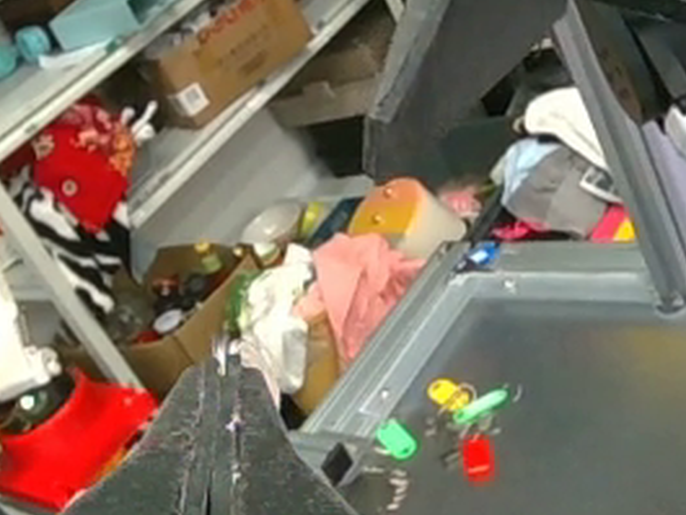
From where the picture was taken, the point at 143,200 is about 218.6 cm away.
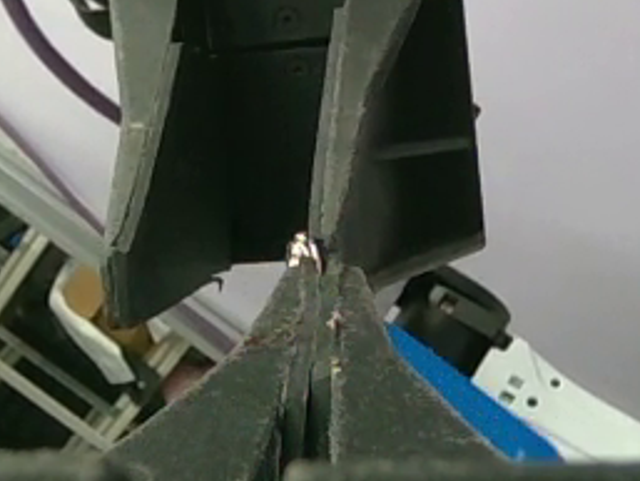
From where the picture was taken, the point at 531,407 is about 56.3 cm away.
